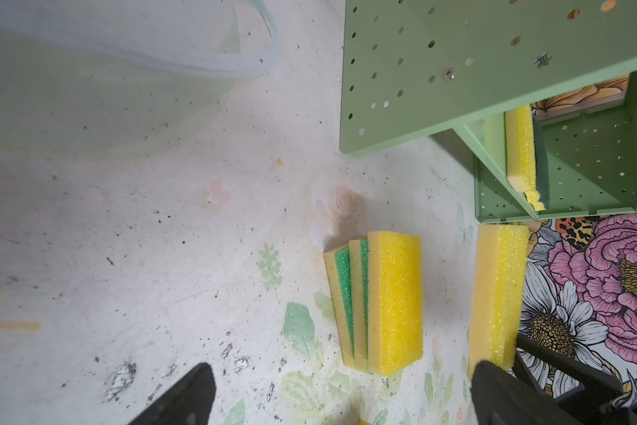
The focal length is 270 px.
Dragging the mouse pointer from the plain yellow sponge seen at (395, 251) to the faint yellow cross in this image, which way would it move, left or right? Left
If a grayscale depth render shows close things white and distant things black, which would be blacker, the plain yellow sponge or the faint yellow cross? The plain yellow sponge
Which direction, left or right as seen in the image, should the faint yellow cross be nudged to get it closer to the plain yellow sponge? Right
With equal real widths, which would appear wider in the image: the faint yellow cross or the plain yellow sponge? The faint yellow cross
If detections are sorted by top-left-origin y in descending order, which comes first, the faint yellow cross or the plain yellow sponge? The faint yellow cross
